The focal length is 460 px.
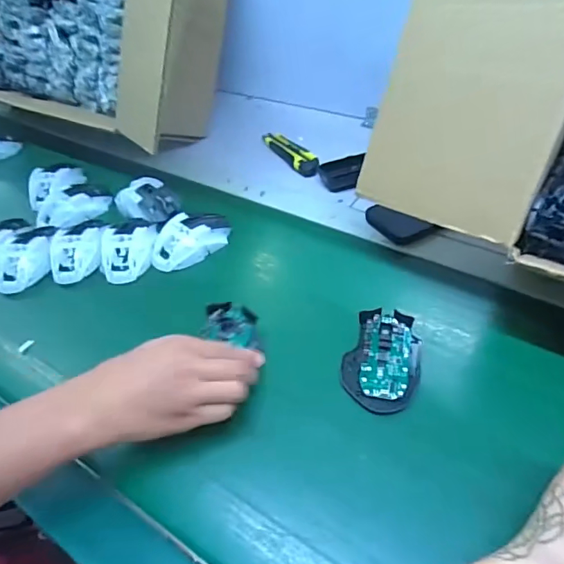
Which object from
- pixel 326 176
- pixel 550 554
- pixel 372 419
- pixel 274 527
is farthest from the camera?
pixel 326 176

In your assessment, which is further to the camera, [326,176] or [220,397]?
[326,176]

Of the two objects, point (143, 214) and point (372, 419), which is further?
point (143, 214)

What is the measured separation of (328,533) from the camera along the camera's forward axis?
0.356 meters

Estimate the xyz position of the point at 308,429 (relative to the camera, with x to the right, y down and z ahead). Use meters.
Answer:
(0.024, 0.137, 0.423)

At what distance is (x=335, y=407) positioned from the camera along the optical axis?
43.1 centimetres

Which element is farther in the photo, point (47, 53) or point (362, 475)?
point (47, 53)

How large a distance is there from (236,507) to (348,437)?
114 mm

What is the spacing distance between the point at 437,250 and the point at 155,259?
0.353m

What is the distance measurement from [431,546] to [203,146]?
2.207 feet

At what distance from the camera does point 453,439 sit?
0.398 meters

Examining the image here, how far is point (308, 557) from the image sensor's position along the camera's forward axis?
344 mm

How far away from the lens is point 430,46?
17.60 inches

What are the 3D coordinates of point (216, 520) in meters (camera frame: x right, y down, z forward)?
(-0.054, 0.195, 0.372)

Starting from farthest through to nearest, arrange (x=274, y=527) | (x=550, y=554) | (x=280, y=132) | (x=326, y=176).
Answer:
(x=280, y=132), (x=326, y=176), (x=274, y=527), (x=550, y=554)

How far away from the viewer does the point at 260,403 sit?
455mm

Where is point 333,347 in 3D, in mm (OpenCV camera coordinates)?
(54, 69, 483)

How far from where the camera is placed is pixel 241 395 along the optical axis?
0.404m

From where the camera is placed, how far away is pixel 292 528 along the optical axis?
14.22 inches

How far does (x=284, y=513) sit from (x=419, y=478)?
0.116 m

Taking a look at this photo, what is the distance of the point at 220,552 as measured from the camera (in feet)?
1.160

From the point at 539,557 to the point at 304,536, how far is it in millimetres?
167

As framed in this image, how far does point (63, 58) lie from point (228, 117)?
0.306 m
